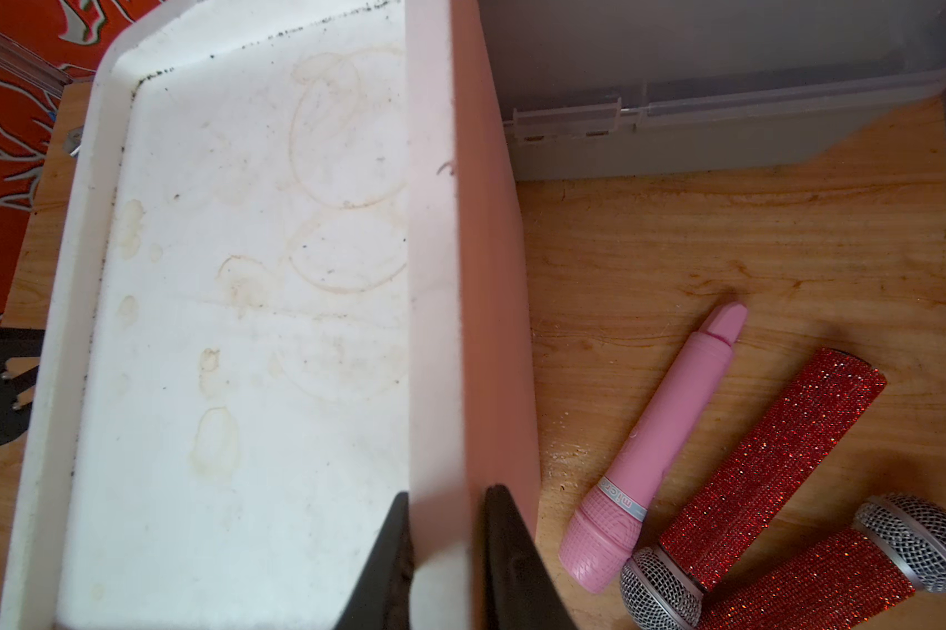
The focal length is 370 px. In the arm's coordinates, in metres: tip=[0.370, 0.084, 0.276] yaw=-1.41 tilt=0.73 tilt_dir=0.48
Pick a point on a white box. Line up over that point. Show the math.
White box: at (251, 317)
Where the gripper would land: (456, 509)
Error right in the image: about -0.083 m
Error up in the image: about 0.051 m
Image right, in the arm's axes = (cos(yaw), sin(yaw)) = (cos(-1.41), sin(-1.41)) = (0.160, -0.987)
Image up, in the arm's axes = (-sin(yaw), cos(yaw)) = (0.987, 0.160)
Move = error right * image right + error up * image up = -0.083 * (0.160, -0.987) + 0.051 * (0.987, 0.160) = (0.037, 0.090) m
New position = tip + move = (0.370, 0.084) + (0.037, 0.090) = (0.407, 0.174) m
Distance to move = sqrt(0.037^2 + 0.090^2) = 0.097 m
Lined up to begin with (within 0.02 m)? 0.097 >= 0.02, so no
